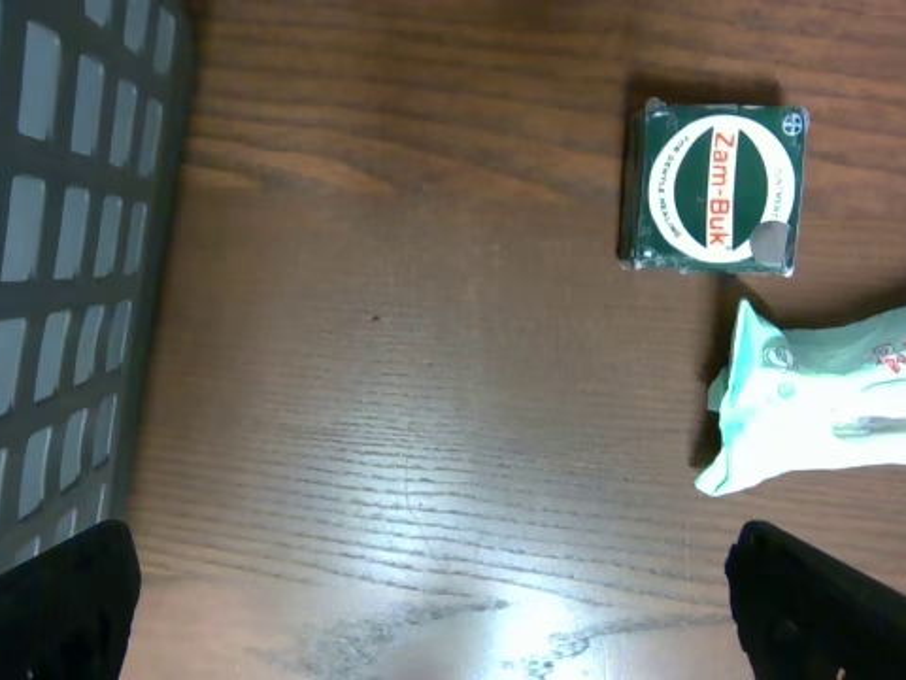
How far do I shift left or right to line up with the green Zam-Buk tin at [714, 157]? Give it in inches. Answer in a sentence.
Measured left/right from the fingertips, the green Zam-Buk tin at [714, 157] sits 4.3 inches to the right.
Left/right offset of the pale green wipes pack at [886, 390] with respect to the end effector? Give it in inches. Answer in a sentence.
To line the gripper up with the pale green wipes pack at [886, 390], it needs to move 6.7 inches to the right.
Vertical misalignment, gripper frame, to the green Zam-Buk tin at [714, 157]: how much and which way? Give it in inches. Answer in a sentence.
From the hand camera's perspective, the green Zam-Buk tin at [714, 157] is offset from the gripper centerline by 1.3 inches up.
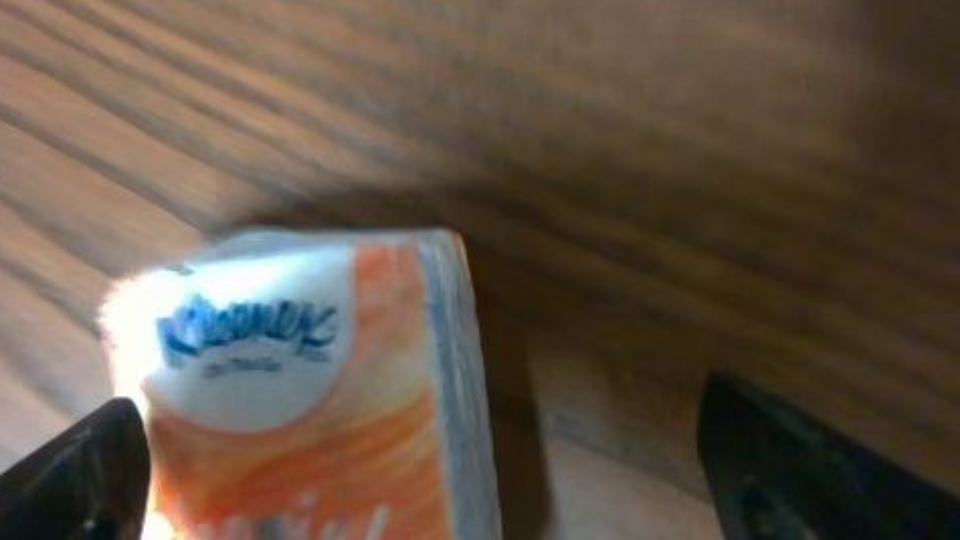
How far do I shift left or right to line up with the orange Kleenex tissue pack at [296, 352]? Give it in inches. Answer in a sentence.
Measured left/right from the fingertips, the orange Kleenex tissue pack at [296, 352] sits 0.6 inches to the left.
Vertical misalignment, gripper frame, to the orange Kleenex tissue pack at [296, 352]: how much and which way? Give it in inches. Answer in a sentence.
From the hand camera's perspective, the orange Kleenex tissue pack at [296, 352] is offset from the gripper centerline by 0.6 inches up.
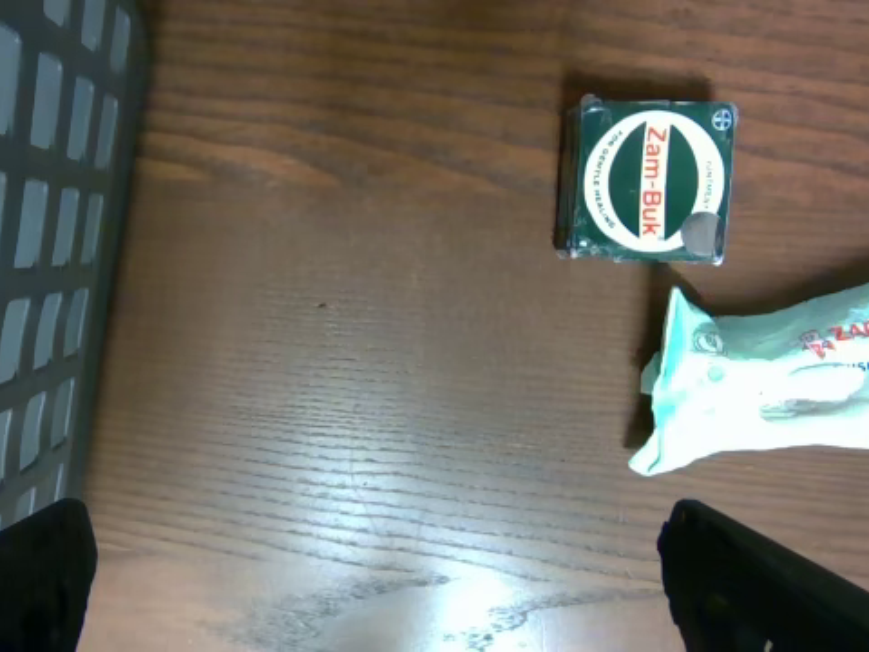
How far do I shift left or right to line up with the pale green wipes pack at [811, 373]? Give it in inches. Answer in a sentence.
Measured left/right from the fingertips, the pale green wipes pack at [811, 373] sits 6.7 inches to the right.
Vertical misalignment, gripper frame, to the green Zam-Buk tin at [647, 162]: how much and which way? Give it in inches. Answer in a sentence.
From the hand camera's perspective, the green Zam-Buk tin at [647, 162] is offset from the gripper centerline by 1.1 inches up.
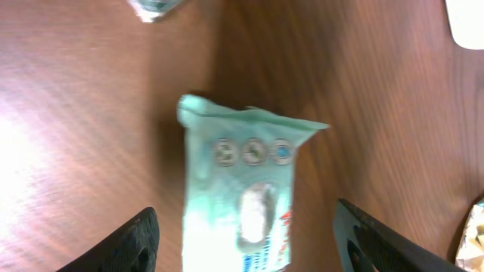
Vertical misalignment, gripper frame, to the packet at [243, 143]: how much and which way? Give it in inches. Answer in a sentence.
From the hand camera's perspective, the packet at [243, 143] is offset from the gripper centerline by 0.5 inches up.
